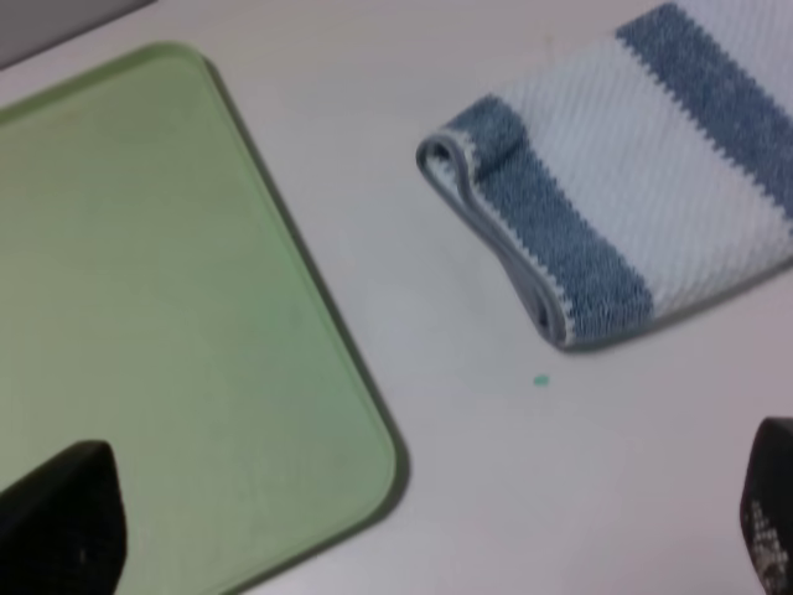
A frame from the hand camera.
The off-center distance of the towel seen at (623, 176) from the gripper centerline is 124 mm right.
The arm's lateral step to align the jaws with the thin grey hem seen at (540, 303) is 74 mm right.
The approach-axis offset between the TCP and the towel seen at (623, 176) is 320 mm.
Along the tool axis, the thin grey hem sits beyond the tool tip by 279 mm.
